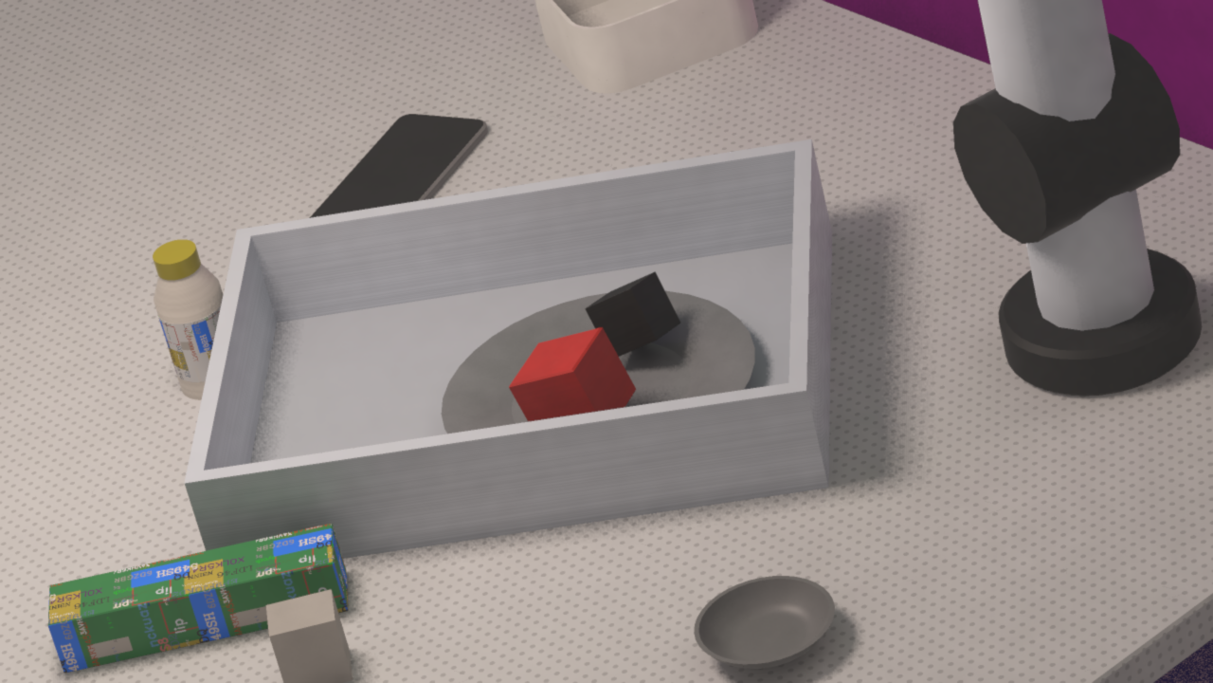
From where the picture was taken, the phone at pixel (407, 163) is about eleven feet away.
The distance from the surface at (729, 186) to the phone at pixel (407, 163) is one foot.
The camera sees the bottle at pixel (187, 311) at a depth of eleven feet.
